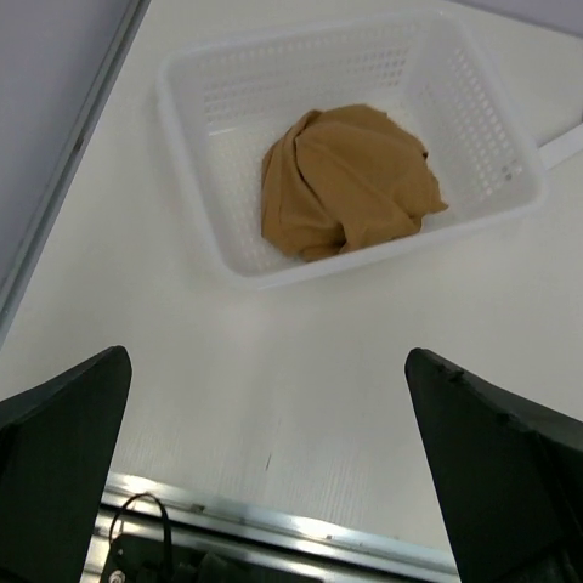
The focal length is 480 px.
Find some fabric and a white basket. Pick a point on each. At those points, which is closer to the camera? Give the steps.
Fabric: at (347, 181), depth: about 44.5 cm
White basket: at (232, 94), depth: about 52.2 cm
Depths: 44.5 < 52.2
Closer to the camera: fabric
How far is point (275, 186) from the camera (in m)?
0.485
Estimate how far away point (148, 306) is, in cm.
48.8
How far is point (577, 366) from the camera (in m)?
0.522
